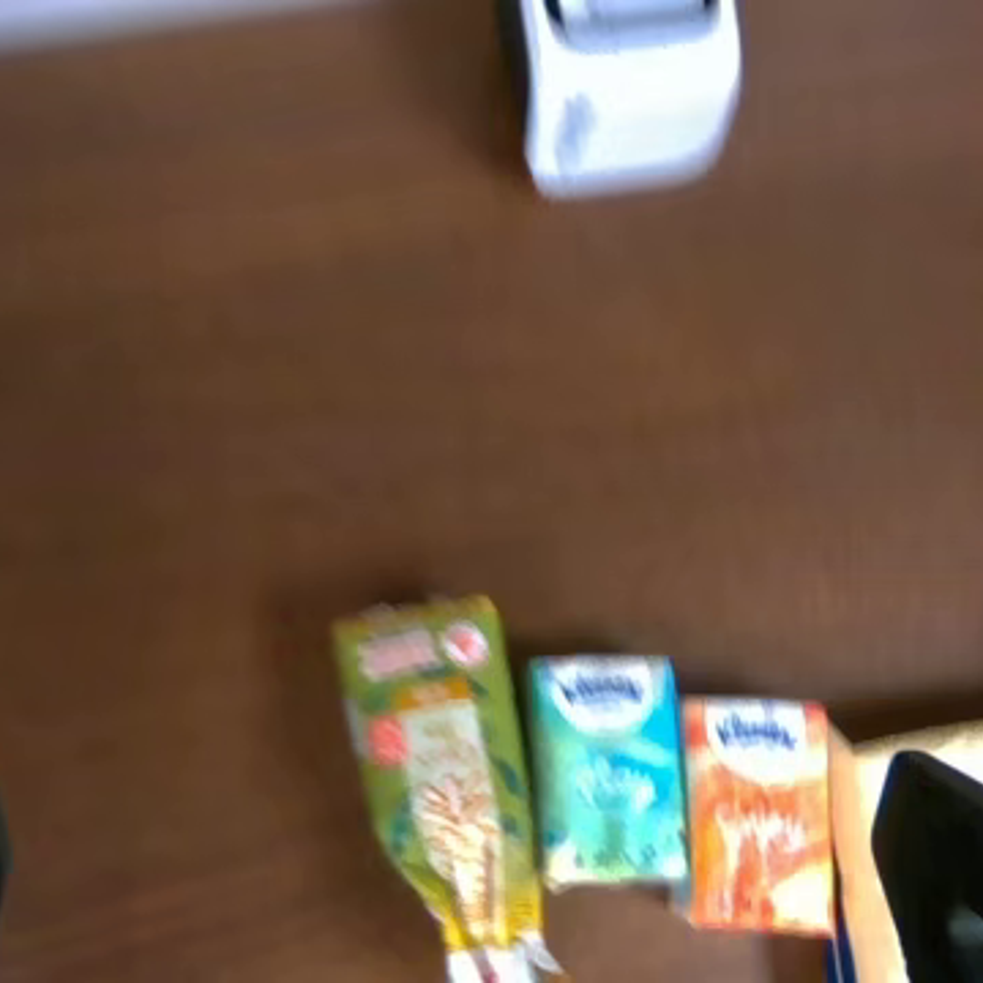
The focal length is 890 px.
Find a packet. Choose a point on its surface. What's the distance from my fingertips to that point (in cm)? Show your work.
Where the fingertips would meet: pixel (437, 808), depth ≈ 9.5 cm
Packet: pixel (419, 653), depth ≈ 29.3 cm
Forward = object depth − fingertip depth = 29.3 − 9.5 = 19.8 cm
Right of the fingertips ≈ -0.8 cm
Down from the fingertips ≈ 1.9 cm
Distance = √(forward² + right² + down²) = √(19.8² + (-0.8)² + 1.9²) = 19.9 cm
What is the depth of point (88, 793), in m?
0.32
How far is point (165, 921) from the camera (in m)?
0.31
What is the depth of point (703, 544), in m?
0.36
